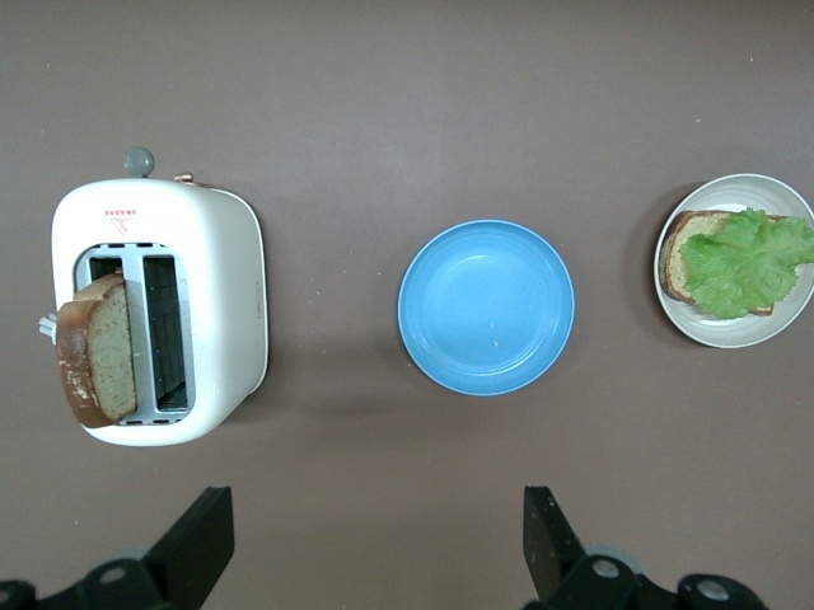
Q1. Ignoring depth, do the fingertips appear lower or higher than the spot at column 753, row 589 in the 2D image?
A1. Higher.

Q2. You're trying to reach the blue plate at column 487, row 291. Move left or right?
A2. Right.

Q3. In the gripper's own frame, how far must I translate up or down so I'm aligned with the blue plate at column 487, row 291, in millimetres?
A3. Up by 48 millimetres.

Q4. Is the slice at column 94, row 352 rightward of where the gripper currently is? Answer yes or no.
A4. No.

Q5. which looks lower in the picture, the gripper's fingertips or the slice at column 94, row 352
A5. The gripper's fingertips.

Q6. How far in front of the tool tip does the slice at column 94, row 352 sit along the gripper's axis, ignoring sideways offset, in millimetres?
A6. 184 millimetres.

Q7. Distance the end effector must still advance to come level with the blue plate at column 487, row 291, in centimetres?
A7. 40.6 centimetres.

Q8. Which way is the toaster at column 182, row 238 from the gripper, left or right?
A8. Left.

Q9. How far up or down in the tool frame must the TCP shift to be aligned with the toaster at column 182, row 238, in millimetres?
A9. Up by 99 millimetres.

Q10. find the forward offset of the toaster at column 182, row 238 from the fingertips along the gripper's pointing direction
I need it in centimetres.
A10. 23.4 centimetres.

